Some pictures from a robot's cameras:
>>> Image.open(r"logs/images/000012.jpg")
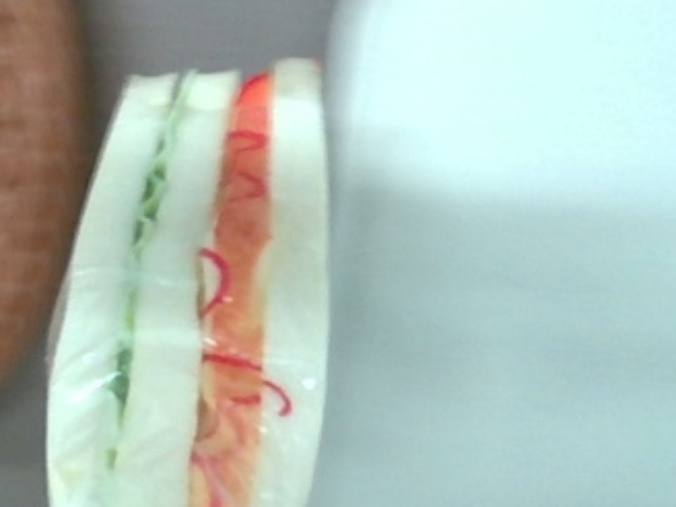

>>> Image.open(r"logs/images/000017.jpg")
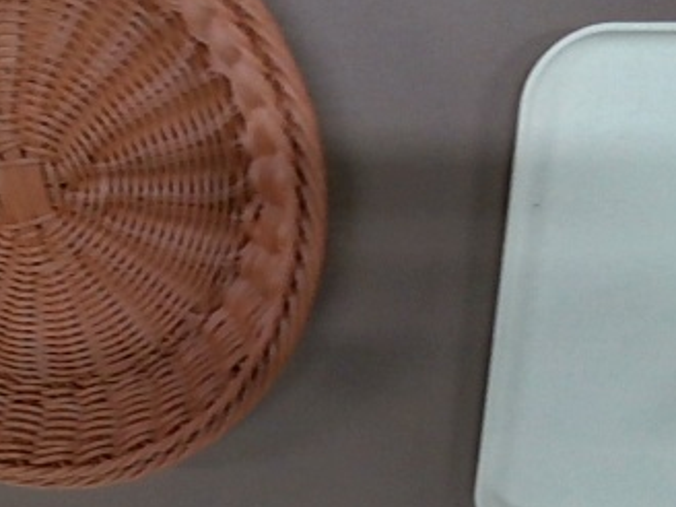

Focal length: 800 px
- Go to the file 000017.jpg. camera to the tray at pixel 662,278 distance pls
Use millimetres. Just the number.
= 400
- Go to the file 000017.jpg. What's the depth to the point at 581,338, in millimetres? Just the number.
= 409
